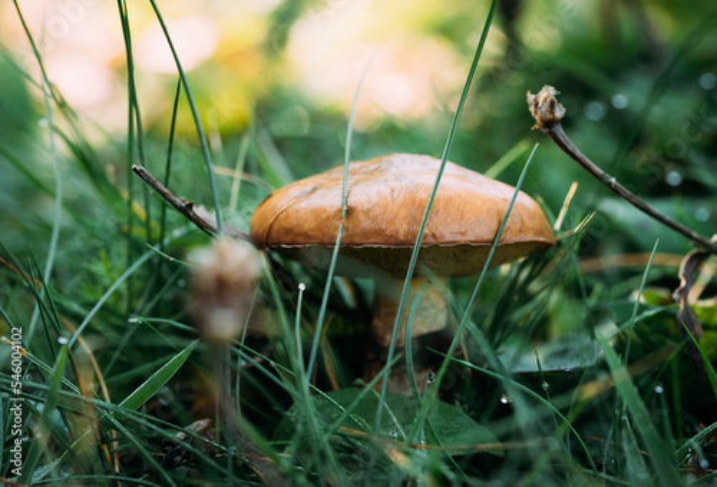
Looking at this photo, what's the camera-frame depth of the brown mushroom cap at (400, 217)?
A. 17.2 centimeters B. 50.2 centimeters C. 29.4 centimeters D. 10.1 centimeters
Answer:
A
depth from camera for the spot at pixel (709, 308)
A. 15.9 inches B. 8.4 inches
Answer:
B
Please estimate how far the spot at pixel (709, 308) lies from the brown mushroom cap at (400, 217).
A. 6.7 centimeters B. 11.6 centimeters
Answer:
B
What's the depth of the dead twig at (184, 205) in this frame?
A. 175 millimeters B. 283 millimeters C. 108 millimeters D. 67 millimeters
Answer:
A
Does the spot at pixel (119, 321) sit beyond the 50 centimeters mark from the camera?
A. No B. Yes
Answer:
A
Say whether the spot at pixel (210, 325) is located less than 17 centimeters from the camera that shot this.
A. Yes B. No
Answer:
A
